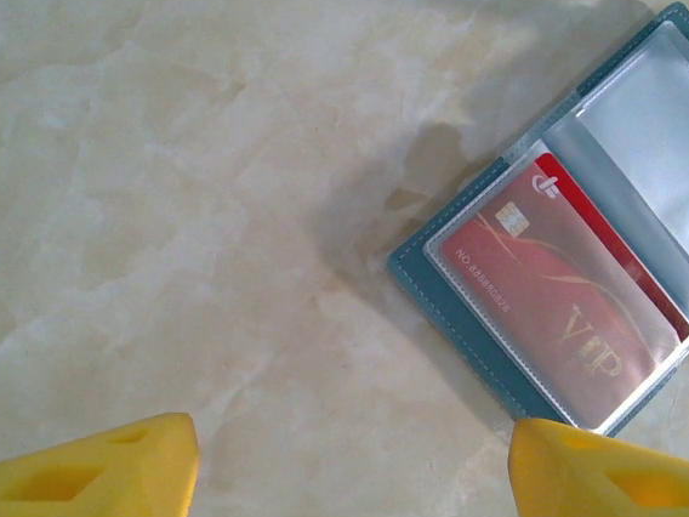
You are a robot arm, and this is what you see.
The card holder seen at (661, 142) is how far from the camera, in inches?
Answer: Approx. 7.0 inches
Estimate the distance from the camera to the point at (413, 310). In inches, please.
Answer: Approx. 6.7 inches
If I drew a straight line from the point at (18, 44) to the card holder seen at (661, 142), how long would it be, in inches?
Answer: Approx. 9.2 inches
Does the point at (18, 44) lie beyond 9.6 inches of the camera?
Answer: No
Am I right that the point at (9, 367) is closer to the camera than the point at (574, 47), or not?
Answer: Yes
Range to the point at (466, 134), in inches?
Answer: Approx. 7.0 inches
